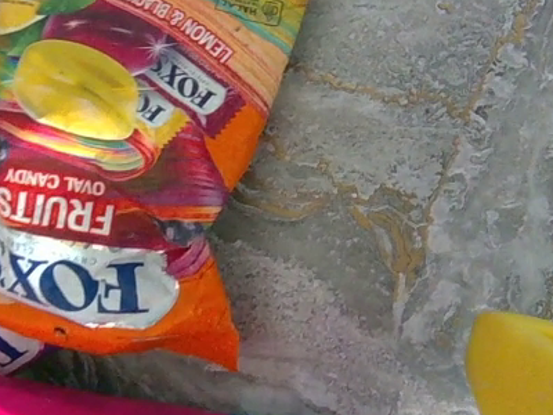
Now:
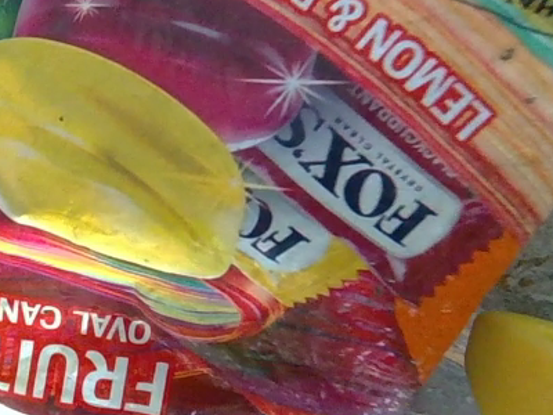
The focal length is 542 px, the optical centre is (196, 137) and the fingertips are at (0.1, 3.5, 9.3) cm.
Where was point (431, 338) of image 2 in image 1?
[225, 157]
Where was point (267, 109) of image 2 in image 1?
[147, 58]
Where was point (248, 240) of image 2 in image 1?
[140, 113]
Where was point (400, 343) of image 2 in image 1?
[210, 159]
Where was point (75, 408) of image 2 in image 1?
[64, 231]
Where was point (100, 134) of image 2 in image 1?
[78, 76]
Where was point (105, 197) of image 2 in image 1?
[80, 103]
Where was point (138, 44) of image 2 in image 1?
[95, 38]
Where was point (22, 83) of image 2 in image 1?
[44, 59]
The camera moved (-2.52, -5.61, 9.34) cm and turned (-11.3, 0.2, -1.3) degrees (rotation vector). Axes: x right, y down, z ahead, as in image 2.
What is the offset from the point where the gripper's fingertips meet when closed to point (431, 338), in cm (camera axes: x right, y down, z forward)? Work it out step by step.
Match in image 1: (225, 157)
Lens distortion: small
With the camera's turn undone = (225, 157) rotated by (11.3, -0.2, 1.3) degrees = (224, 50)
Disparity in y = 50 - 338 = -288 px
Pixels from centre = 50 - 137 = -87 px
Depth = (focal length * move down - pixels from centre * move ahead) / disparity = (542 * (-5.61) - (-87) * 9.34) / (-288) = (-3040.62 - (-812.58)) / (-288) = -2228.04 / (-288) = 7.7 cm
Right of the camera = (x - centre x) * depth / focal length = (431 - 196) * 7.7 / 542 = 3.3 cm
Down from the camera = (y - centre y) * depth / focal length = (338 - 137) * 7.7 / 542 = 2.9 cm
From the fingertips = (right, down, depth) - fingertips = (3.3, 2.9, 7.7) - (0.1, 3.5, 9.3) = (3.2, -0.6, -1.6) cm
Between the fingers? maybe
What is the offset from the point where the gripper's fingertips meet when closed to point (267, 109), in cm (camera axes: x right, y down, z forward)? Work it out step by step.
Match in image 1: (147, 58)
Lens distortion: small
With the camera's turn undone = (147, 58) rotated by (11.3, -0.2, 1.3) degrees = (146, -57)
Disparity in y = -57 - 109 = -166 px
Pixels from centre = -57 - 137 = -194 px
Depth = (focal length * move down - pixels from centre * move ahead) / disparity = (542 * (-5.61) - (-194) * 9.34) / (-166) = (-3040.62 - (-1811.96)) / (-166) = -1228.66 / (-166) = 7.4 cm
Right of the camera = (x - centre x) * depth / focal length = (267 - 196) * 7.4 / 542 = 1.0 cm
Down from the camera = (y - centre y) * depth / focal length = (109 - 137) * 7.4 / 542 = -0.4 cm
From the fingertips = (right, down, depth) - fingertips = (1.0, -0.4, 7.4) - (0.1, 3.5, 9.3) = (0.9, -3.9, -1.9) cm
Between the fingers? no
